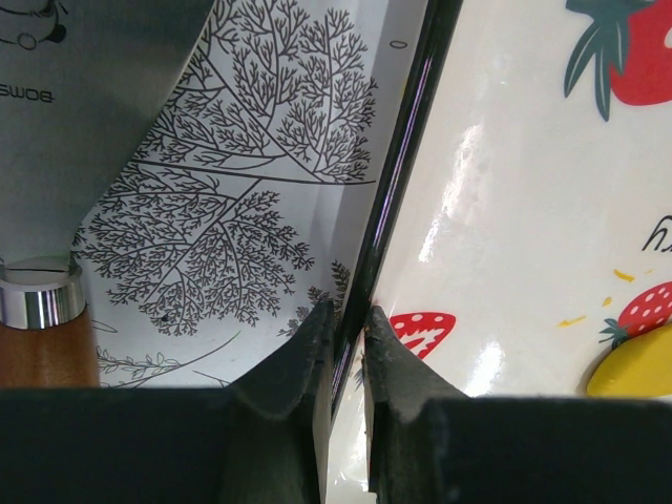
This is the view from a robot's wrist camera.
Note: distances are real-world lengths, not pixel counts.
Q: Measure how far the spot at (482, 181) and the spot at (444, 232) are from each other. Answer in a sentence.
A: The spot at (444, 232) lies at a distance from the spot at (482, 181) of about 2.0cm.
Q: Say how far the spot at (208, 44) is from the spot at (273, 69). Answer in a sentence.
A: From the spot at (208, 44) to the spot at (273, 69) it is 1.7cm.
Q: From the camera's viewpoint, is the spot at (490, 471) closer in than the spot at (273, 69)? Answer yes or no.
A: Yes
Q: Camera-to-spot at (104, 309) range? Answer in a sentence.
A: Looking through the camera, the spot at (104, 309) is about 14.0cm away.
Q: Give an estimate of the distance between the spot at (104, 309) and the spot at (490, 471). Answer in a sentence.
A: The real-world distance between the spot at (104, 309) and the spot at (490, 471) is approximately 13.7cm.
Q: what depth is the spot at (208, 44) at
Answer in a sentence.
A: Relative to the camera, the spot at (208, 44) sits at a depth of 11.1cm.
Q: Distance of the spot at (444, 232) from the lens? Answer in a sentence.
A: The distance from the camera to the spot at (444, 232) is 14.8cm.
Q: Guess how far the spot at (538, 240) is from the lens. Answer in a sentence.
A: The z-distance from the camera to the spot at (538, 240) is 15.9cm.
